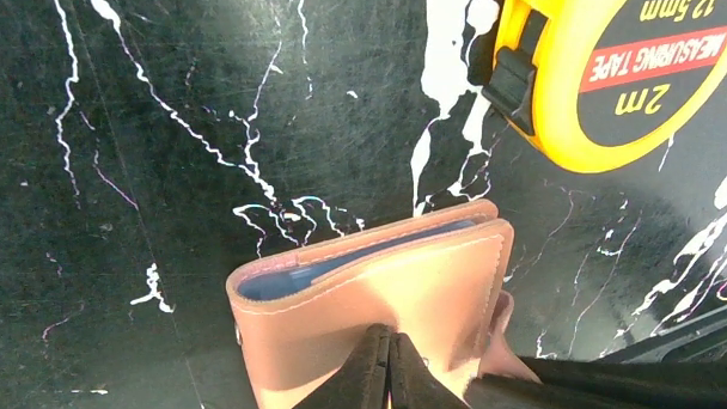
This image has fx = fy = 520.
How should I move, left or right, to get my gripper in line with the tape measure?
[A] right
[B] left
A
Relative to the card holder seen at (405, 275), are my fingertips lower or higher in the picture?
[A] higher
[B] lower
B
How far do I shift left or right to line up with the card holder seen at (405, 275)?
right by 5 millimeters
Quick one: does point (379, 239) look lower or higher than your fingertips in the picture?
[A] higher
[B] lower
A
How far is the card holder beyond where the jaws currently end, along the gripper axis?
5 millimeters
